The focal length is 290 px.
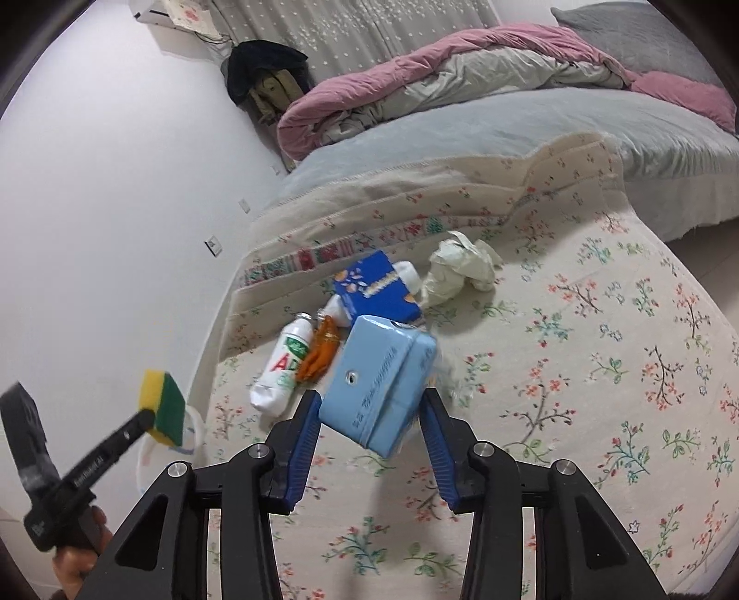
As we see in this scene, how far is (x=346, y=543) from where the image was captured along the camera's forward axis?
16.3 cm

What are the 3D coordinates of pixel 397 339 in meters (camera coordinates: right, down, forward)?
(0.010, 0.005, 0.105)

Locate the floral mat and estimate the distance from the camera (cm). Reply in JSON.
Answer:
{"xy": [577, 369], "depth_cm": 18.0}

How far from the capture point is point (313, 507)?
0.192m

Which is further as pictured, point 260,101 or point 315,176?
point 260,101

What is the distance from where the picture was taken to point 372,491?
186 millimetres

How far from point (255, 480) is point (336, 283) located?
23.7 cm

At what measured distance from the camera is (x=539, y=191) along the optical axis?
0.269 metres

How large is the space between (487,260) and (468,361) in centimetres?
9.1

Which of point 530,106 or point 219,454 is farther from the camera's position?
point 530,106

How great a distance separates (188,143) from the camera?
1034mm

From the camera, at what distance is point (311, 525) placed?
181 mm

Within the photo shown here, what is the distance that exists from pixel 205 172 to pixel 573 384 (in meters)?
1.662

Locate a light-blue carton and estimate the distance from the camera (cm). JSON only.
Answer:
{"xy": [383, 373], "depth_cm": 10.2}

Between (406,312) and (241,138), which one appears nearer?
(406,312)

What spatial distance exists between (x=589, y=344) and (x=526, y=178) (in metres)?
0.183

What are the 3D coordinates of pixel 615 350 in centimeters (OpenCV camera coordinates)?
(20.0, 2.1, 16.9)

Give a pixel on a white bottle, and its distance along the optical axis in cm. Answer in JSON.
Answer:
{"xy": [282, 369], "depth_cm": 26.8}

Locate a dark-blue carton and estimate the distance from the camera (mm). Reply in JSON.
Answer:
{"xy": [376, 288], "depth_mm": 258}

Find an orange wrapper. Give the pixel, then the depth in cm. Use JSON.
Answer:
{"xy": [318, 353], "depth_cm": 28.4}

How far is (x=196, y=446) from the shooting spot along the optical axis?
11.91 inches

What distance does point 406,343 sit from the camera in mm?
103
